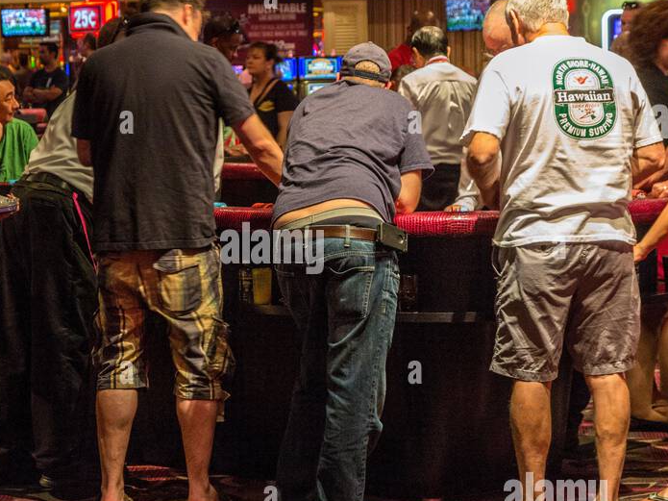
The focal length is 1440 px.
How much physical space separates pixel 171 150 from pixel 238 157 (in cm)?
293

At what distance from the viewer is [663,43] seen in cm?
589

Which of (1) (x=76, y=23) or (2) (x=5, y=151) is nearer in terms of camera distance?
(2) (x=5, y=151)

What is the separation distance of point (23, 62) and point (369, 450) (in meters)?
20.8

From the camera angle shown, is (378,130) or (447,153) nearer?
(378,130)

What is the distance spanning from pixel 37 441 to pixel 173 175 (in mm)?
1192

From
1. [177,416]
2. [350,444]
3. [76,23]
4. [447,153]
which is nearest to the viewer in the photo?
[350,444]

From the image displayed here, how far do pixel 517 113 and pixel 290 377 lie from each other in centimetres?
131

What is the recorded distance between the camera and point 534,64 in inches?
172

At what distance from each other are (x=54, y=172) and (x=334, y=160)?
3.80ft

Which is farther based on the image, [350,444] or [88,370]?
[88,370]

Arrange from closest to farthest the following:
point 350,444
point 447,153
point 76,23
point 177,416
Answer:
point 350,444 < point 177,416 < point 447,153 < point 76,23

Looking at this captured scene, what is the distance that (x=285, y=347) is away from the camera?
5.08 metres

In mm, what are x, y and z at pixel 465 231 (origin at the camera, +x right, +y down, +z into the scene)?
(418, -61, 4624)

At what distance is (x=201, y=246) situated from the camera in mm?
4524

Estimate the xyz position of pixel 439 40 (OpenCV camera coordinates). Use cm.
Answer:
(54, -107, 748)

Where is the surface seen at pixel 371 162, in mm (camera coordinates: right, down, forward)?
(111, -261, 4335)

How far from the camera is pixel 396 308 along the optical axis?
14.4ft

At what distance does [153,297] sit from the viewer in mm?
4528

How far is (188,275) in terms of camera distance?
452cm

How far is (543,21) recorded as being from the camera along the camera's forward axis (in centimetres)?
448

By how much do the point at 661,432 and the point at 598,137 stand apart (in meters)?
1.96

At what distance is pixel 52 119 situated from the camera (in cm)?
508
